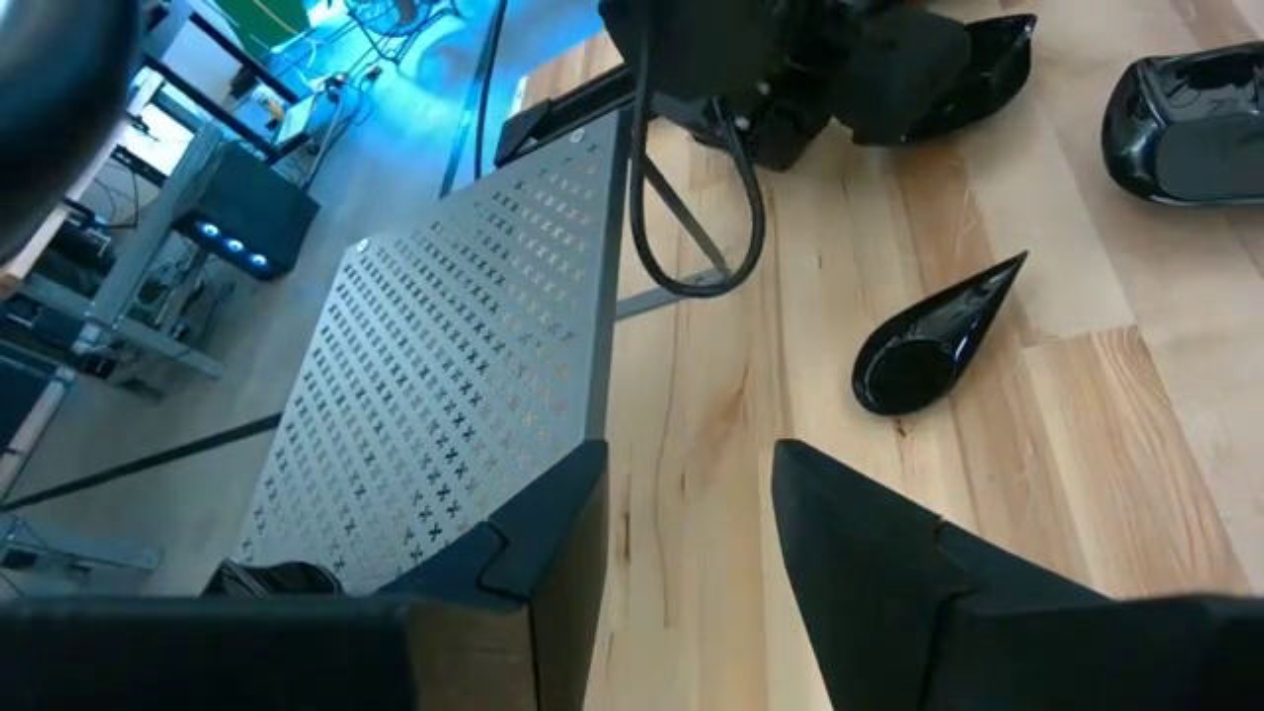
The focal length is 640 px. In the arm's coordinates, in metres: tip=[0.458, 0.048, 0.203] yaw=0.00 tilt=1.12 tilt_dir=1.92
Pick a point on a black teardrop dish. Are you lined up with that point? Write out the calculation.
Black teardrop dish: pixel (919, 348)
Going straight down, the gripper lands at: (976, 682)
Offset right in the picture: about 0.021 m (measured parallel to the ground, though from here the point appears left of the landing spot)
Offset up in the picture: about 0.139 m
Picture right, in the arm's axes = (cos(yaw), sin(yaw)) = (cos(0.00), sin(0.00)) = (1.000, 0.000)
Picture up, in the arm's axes = (-sin(yaw), cos(yaw)) = (0.000, 1.000)
Move = offset right * picture right + offset up * picture up = 0.021 * (1.000, 0.000) + 0.139 * (0.000, 1.000) = (0.021, 0.139) m
New position = tip + move = (0.458, 0.048) + (0.021, 0.139) = (0.479, 0.187) m
Length of the move = sqrt(0.021^2 + 0.139^2) = 0.141 m
Lined up (within 0.02 m)? 0.141 >= 0.02, so no
